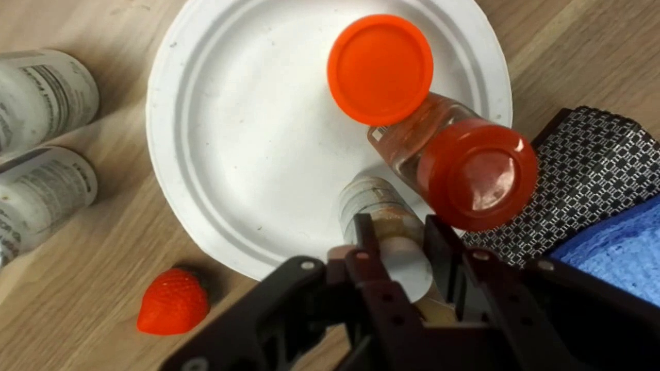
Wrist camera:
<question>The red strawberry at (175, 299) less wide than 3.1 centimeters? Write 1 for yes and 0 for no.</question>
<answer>0</answer>
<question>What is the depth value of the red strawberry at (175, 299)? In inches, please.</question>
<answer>9.7 inches</answer>
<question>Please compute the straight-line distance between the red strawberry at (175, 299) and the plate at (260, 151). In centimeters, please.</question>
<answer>11.1 centimeters</answer>
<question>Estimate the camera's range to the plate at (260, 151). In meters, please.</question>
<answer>0.247 meters</answer>
